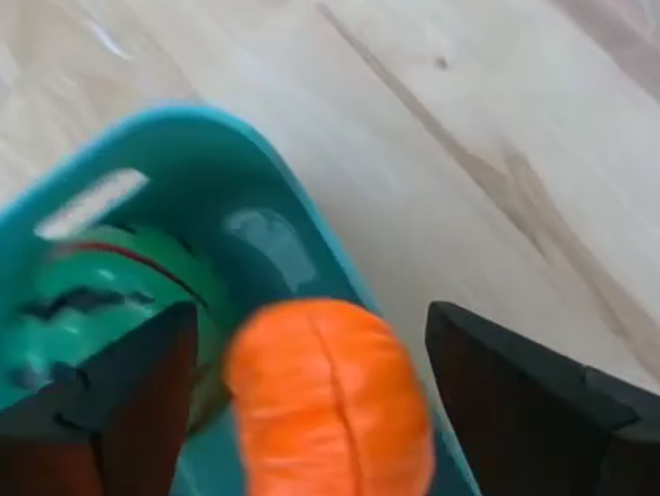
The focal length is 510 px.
From the fingertips, the distance to the orange ball comes to 2.2 centimeters.
